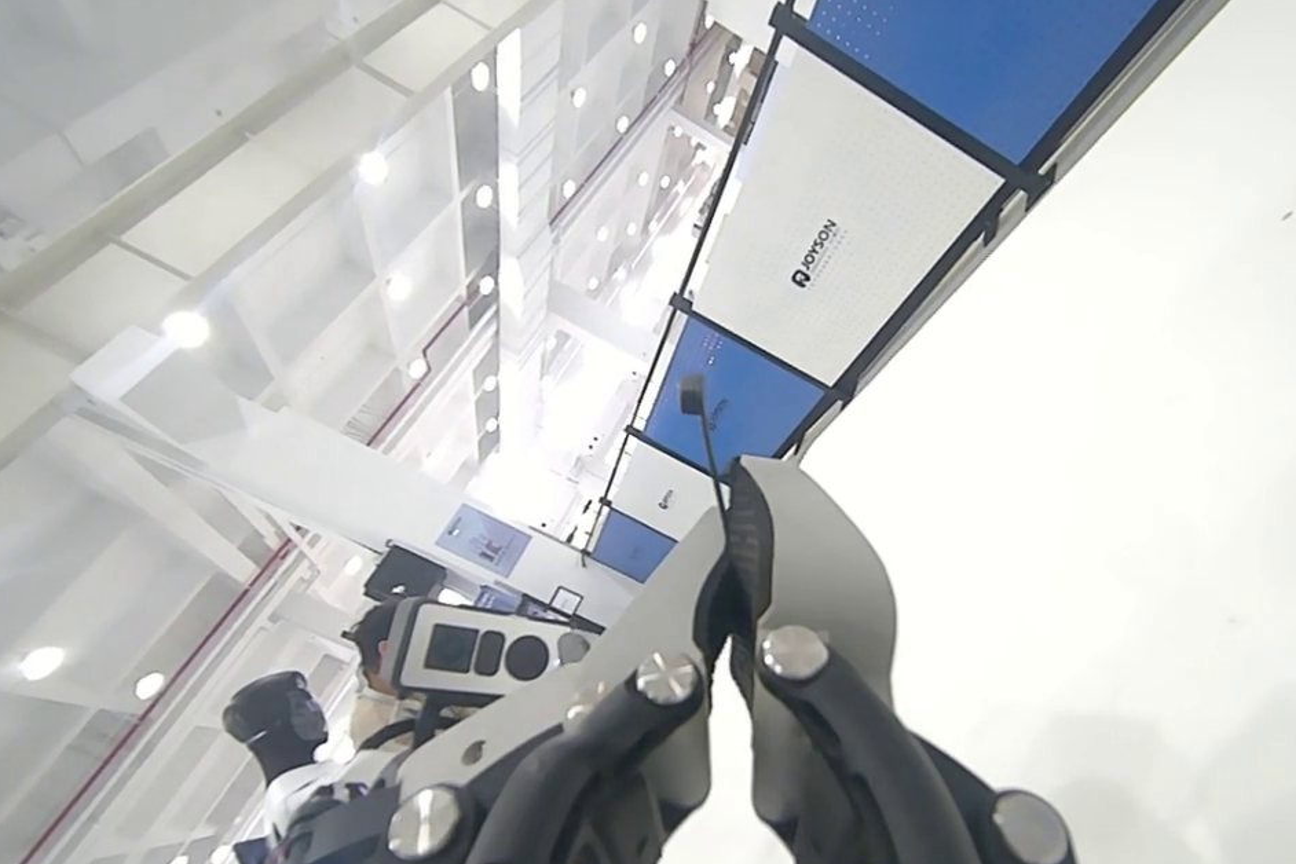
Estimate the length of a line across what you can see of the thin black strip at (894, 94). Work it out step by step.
Actual span ≈ 108.7 cm
Opposite edges: (772, 14), (1031, 184)
Span in the image = √((1031 - 772)² + (184 - 14)²) = 310 px
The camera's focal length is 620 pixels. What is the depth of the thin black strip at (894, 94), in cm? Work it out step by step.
Distance = focal length · actual span / span in the image = 620 · 108.7 / 310 = 217.4 cm
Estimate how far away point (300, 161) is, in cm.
557.3
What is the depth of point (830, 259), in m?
2.753
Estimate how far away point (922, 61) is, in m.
2.068
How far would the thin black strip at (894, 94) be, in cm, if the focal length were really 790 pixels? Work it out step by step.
Distance = focal length · actual span / span in the image = 790 · 108.7 / 310 = 277.0 cm
